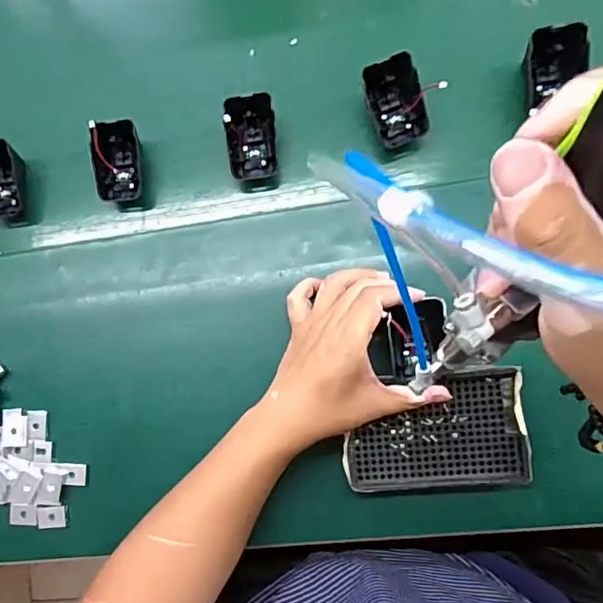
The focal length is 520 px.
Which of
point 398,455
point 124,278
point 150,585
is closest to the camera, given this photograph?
point 150,585

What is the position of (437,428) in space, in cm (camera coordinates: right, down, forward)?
(11.1, 10.7, 43.6)

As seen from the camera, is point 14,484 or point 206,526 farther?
point 14,484

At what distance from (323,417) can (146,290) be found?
20.9cm

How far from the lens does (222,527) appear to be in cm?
38.7

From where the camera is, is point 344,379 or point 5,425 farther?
point 5,425

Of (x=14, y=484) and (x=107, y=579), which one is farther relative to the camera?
(x=14, y=484)

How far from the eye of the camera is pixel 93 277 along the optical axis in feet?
1.579

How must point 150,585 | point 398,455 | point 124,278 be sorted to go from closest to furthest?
1. point 150,585
2. point 398,455
3. point 124,278

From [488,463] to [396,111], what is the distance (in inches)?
12.16

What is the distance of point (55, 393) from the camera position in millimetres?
465

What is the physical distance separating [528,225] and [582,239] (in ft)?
0.054

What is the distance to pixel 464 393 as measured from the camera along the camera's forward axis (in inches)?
17.30

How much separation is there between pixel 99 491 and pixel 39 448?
7.1 cm

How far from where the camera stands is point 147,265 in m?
0.482

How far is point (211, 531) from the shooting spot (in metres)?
0.383

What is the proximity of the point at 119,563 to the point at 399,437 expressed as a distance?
24.8cm

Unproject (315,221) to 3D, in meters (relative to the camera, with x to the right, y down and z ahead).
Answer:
(0.011, -0.070, 0.486)

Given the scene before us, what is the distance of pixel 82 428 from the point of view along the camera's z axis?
0.461 metres

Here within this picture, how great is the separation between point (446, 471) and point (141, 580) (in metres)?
0.258

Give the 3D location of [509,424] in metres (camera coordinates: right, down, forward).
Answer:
(0.166, 0.101, 0.431)

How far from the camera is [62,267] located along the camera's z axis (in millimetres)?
490

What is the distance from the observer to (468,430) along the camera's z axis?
0.436 metres
